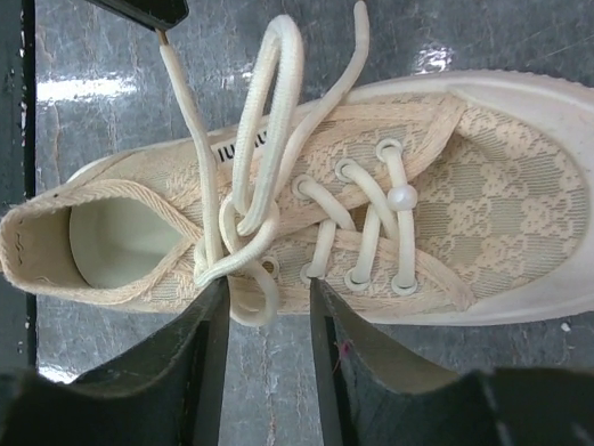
Point [225, 112] — depth? A rough figure will do. Tell me briefly.
Estimated at 23 cm.

What's farther from the viewpoint: point [146, 215] or point [539, 373]? Tell me briefly.
Point [146, 215] is farther.

Is point [102, 254] nearer to the point the photo was taken from than point [10, 329]? True or false?
true

is point [196, 32] closer than 31 cm to the camera
True or false?
true

Estimate the real-world distance between point [146, 215] and point [102, 254]. A rough figure will do. Tell me briefly.
3 cm

What distance separates point [10, 329] from point [566, 132]? A rough figure will do. Tell me briefly.
About 32 cm, straight-line.

How far is point [566, 132] from where the picture was taken? A rough figure will do. Tell me briefly.
Roughly 14 cm.

